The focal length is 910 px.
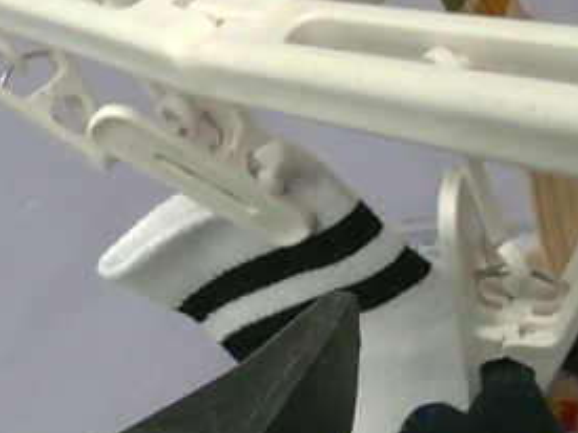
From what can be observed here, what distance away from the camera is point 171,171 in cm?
21.0

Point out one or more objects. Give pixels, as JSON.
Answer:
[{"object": "small white clip", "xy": [511, 293]}]

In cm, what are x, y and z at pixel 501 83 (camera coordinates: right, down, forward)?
(2.8, -1.7, 11.5)

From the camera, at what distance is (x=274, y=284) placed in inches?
9.42

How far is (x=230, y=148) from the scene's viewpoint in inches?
7.93

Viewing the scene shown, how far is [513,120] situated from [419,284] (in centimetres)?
11.3

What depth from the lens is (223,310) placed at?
25.4 cm

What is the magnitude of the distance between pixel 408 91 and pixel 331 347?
0.036 m

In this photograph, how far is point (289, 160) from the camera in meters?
0.207

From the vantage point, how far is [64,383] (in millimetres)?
800

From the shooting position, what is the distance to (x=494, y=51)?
12.7cm

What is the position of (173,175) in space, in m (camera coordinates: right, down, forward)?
(-0.024, -0.009, 0.211)

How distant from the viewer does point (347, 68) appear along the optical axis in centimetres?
13.5
